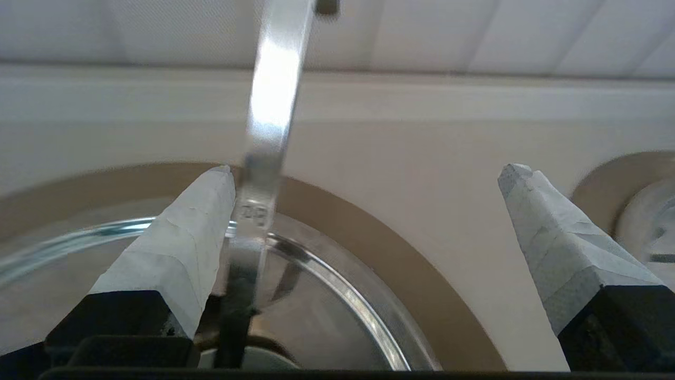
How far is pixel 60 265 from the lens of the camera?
0.570 ft

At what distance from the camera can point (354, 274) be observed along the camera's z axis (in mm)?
189

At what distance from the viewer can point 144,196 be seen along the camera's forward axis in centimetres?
20.1

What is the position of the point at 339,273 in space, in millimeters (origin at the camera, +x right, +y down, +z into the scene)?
(1, 43, 188)

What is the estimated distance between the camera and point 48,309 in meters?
0.164

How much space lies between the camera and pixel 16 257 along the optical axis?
16.7 centimetres

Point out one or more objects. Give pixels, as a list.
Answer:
- lid (316, 311)
- handle (268, 104)

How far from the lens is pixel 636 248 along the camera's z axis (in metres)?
0.227

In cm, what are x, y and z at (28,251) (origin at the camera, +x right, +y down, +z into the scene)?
(-15.5, 2.8, 17.0)

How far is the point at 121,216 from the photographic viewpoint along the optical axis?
0.623 ft

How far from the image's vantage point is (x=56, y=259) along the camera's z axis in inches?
6.85
